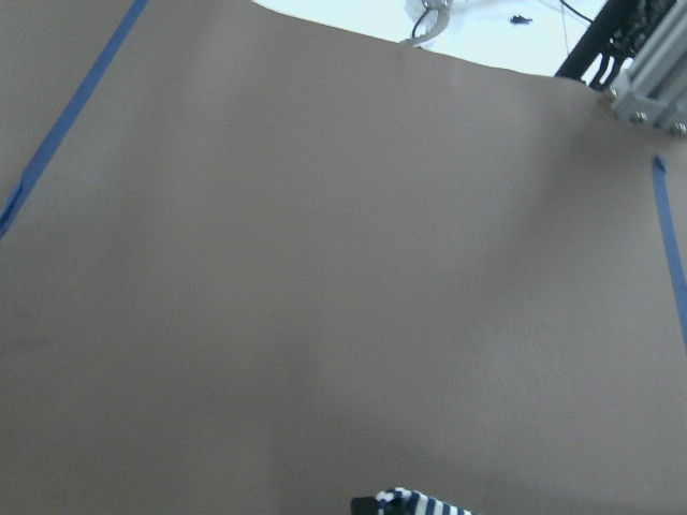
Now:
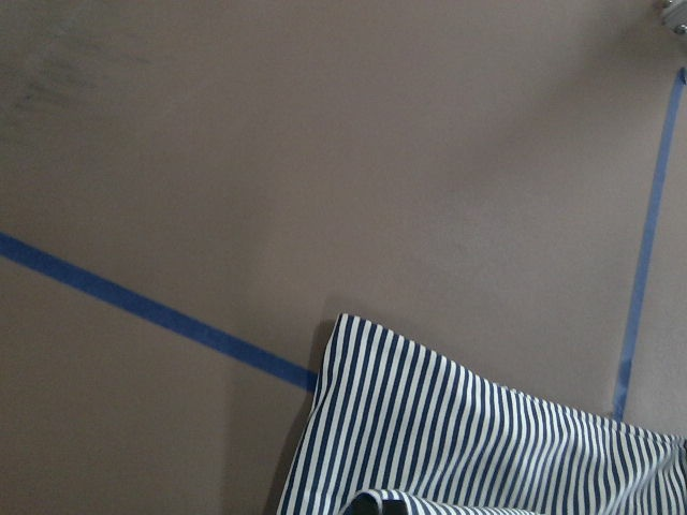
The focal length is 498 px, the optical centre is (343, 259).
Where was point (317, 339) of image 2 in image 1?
out of view
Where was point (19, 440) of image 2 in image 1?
out of view
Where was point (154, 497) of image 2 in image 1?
out of view
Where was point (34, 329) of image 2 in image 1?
out of view
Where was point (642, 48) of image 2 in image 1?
[603, 147]
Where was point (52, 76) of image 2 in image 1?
out of view
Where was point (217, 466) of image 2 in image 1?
out of view
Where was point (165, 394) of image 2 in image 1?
out of view
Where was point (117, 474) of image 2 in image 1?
out of view
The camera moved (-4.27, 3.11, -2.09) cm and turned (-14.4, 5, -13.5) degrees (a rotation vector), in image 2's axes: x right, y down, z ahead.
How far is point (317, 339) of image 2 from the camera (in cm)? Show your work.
In image 1: out of view, so can't triangulate
Depth ≈ 25.4 cm
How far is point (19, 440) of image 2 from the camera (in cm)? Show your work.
In image 1: out of view, so can't triangulate
Depth ≈ 20.6 cm
